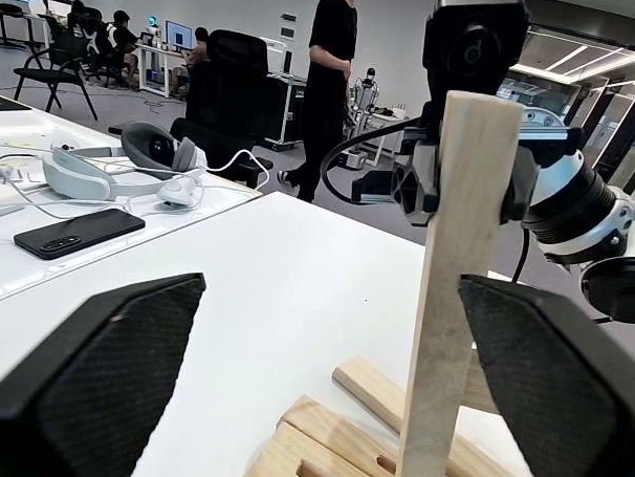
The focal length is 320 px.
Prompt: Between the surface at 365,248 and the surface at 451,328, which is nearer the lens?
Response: the surface at 451,328

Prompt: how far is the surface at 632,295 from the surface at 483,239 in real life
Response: 239 mm

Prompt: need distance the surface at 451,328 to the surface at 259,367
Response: 271 mm

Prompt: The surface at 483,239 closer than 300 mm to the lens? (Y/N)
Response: Y

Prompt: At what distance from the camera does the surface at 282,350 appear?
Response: 378 mm

